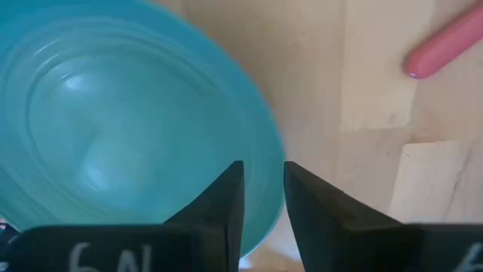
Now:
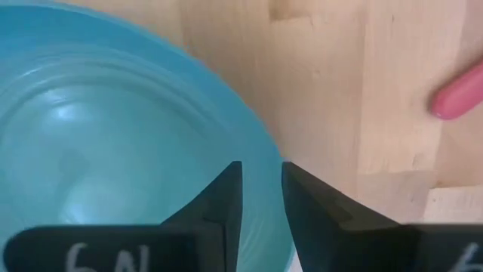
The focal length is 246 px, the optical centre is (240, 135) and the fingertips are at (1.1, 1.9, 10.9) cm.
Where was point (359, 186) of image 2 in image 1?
[341, 142]
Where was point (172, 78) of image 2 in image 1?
[173, 43]
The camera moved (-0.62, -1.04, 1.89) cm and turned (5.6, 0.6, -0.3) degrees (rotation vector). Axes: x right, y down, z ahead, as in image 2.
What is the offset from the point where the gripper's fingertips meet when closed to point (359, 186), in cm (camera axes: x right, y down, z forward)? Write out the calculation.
Match in image 1: (341, 142)
Lens distortion: small
With the camera's turn undone = (341, 142) rotated by (-5.6, -0.6, 0.3) degrees = (339, 167)
Shift in x = 339 - 359 = -20 px
Pixels from centre = 339 - 240 = 99 px
Depth = (focal length · move right - pixels from centre · move ahead) / shift = (246 · (-0.62) - 99 · 1.89) / (-20) = (-152.52 - 187.11) / (-20) = -339.63 / (-20) = 17.0 cm
Right of the camera = (x - centre x) · depth / focal length = (359 - 240) · 17.0 / 246 = 8.2 cm
Down from the camera = (y - centre y) · depth / focal length = (186 - 135) · 17.0 / 246 = 3.5 cm
From the fingertips = (right, down, depth) - fingertips = (8.2, 3.5, 17.0) - (1.1, 1.9, 10.9) = (7.1, 1.6, 6.1) cm
Would closing now pinch that exact spot? no
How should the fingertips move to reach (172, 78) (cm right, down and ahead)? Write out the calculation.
Match in image 1: (173, 43)
Lens distortion: small
With the camera's turn undone = (173, 43) rotated by (-5.6, -0.6, 0.3) degrees = (173, 69)
Shift in y = 69 - 78 = -9 px, too small to triangulate
Depth ≈ 13.0 cm
Right of the camera = (x - centre x) · depth / focal length = (172 - 240) · 13.0 / 246 = -3.6 cm
Down from the camera = (y - centre y) · depth / focal length = (78 - 135) · 13.0 / 246 = -3.0 cm
From the fingertips = (right, down, depth) - fingertips = (-3.6, -3.0, 13.0) - (1.1, 1.9, 10.9) = (-4.7, -4.9, 2.1) cm
Would closing now pinch that exact spot? no
